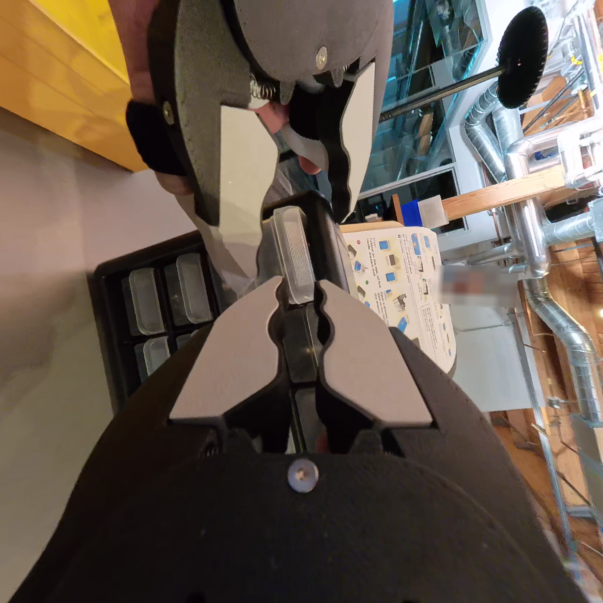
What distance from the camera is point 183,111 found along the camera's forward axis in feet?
0.239

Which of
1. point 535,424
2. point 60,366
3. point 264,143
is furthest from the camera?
point 535,424

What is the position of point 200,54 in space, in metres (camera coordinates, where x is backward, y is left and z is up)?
(-0.068, 0.027, 0.067)

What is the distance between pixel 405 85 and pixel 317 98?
6154mm

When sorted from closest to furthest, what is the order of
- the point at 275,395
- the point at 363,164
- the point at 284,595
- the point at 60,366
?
1. the point at 284,595
2. the point at 275,395
3. the point at 363,164
4. the point at 60,366

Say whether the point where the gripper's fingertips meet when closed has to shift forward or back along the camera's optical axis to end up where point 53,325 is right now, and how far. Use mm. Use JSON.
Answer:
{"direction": "forward", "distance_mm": 48}

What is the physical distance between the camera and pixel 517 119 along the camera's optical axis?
107.15 inches

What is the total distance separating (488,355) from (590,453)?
1.678 metres

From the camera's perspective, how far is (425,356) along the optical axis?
81 millimetres

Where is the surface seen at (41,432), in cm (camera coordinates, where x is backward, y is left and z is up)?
(-17.2, 17.7, -8.9)

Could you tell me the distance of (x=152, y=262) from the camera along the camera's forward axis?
0.205 meters

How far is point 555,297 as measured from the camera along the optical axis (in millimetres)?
3284

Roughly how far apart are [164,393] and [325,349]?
0.048 metres

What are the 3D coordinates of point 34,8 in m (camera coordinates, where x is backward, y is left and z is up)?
(-0.130, 0.138, 0.151)

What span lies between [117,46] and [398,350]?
46.8 cm

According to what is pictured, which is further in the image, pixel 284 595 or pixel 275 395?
pixel 275 395

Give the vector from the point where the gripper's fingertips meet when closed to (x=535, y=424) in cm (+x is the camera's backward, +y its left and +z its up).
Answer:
(-380.5, -365.4, -192.9)

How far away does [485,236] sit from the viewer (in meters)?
3.504

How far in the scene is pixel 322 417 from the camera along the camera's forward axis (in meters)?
0.077

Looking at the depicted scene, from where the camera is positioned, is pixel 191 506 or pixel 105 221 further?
pixel 105 221

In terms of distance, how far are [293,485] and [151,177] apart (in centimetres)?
38.3

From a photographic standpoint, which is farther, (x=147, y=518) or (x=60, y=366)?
(x=60, y=366)

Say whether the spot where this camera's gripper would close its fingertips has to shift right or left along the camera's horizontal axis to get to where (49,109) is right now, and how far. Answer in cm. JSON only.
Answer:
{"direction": "left", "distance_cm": 19.4}

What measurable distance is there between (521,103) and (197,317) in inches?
80.08

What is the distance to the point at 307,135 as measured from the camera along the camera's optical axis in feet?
0.468

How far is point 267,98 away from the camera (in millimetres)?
94

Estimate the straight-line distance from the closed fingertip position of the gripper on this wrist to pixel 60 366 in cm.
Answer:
19.6
